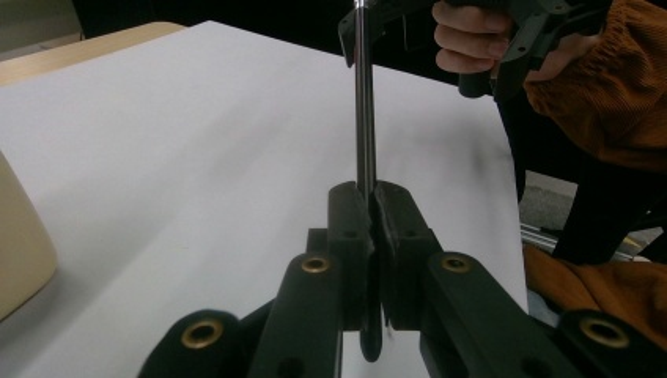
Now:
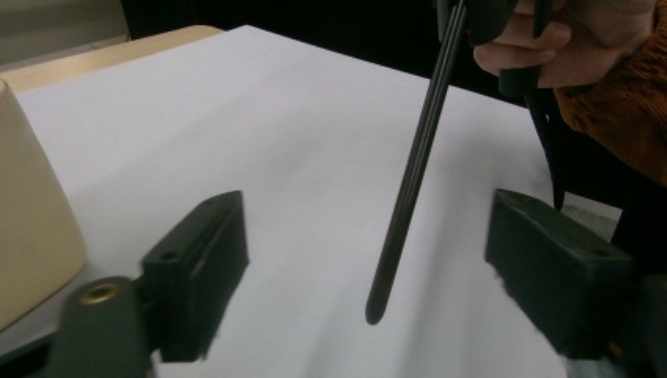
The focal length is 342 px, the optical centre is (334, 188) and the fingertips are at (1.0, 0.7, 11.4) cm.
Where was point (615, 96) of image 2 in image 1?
[567, 89]
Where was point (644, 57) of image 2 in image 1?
[592, 58]
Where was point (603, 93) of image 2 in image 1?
[558, 85]
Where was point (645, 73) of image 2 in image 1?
[592, 71]
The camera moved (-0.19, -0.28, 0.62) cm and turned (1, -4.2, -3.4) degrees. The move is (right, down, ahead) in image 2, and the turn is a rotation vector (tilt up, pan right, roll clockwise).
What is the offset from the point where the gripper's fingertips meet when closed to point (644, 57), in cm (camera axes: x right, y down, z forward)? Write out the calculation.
In image 1: (592, 58)
Lens distortion: too large to triangulate
Depth by eye ≈ 22.0 cm
Right of the camera ≈ 20.1 cm
Down from the camera ≈ -8.5 cm
Offset = (right, down, depth) - fingertips = (20.1, -8.5, 22.0) - (1.0, 0.7, 11.4) = (19.1, -9.2, 10.6) cm
Would closing now pinch that exact spot? no
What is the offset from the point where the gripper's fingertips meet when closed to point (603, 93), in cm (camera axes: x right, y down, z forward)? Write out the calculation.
In image 1: (558, 85)
Lens distortion: small
Corrected for the turn = (558, 85) rotated by (-1, 4.2, 3.4) degrees = (600, 101)
Parallax in y = 101 - 93 = 8 px, too small to triangulate
Depth by eye ≈ 23.6 cm
Right of the camera ≈ 18.8 cm
Down from the camera ≈ -6.6 cm
Offset = (right, down, depth) - fingertips = (18.8, -6.6, 23.6) - (1.0, 0.7, 11.4) = (17.8, -7.3, 12.2) cm
Would closing now pinch that exact spot? no
